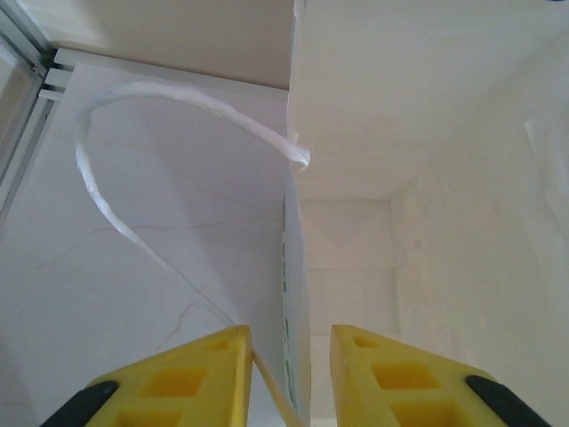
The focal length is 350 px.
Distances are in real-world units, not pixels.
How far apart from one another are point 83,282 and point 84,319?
0.116 feet

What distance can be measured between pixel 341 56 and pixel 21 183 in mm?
362

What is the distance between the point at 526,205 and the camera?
0.173m

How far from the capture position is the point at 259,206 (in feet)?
1.197

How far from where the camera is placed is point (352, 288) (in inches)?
13.68

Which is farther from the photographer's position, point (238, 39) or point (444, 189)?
point (238, 39)

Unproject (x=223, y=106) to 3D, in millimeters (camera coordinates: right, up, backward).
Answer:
(-69, 119, -390)

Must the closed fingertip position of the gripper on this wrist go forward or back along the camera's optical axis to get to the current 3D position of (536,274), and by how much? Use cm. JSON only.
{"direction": "forward", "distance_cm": 7.4}

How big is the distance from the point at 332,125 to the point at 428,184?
0.110 meters

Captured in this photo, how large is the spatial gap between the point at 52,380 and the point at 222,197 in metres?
0.228

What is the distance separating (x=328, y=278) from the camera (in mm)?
349

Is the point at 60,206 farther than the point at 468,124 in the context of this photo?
Yes

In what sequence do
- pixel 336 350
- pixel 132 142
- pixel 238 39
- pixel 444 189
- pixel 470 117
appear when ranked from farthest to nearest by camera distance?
pixel 132 142
pixel 238 39
pixel 444 189
pixel 470 117
pixel 336 350

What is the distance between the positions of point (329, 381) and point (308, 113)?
245 millimetres

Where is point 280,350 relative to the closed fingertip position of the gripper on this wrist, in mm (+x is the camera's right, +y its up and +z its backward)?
(-6, -95, -235)

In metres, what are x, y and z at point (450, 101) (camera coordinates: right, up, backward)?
(0.095, 0.064, -0.200)

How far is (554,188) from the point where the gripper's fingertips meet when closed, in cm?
14.2

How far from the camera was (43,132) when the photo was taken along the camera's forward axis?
0.379 meters

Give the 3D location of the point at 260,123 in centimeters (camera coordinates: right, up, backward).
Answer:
(-2.7, 10.0, -39.1)

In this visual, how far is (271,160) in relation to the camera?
0.379 meters

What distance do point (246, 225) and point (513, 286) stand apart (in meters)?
0.239

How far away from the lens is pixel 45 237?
34.7 cm

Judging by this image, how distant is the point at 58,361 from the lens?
317 millimetres

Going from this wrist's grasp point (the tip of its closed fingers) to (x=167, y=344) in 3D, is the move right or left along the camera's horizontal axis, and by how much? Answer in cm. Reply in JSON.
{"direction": "left", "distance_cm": 11.2}

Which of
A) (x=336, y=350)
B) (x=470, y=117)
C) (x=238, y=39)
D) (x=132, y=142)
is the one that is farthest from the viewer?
(x=132, y=142)

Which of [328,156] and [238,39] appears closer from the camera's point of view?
[328,156]

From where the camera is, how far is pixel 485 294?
210mm
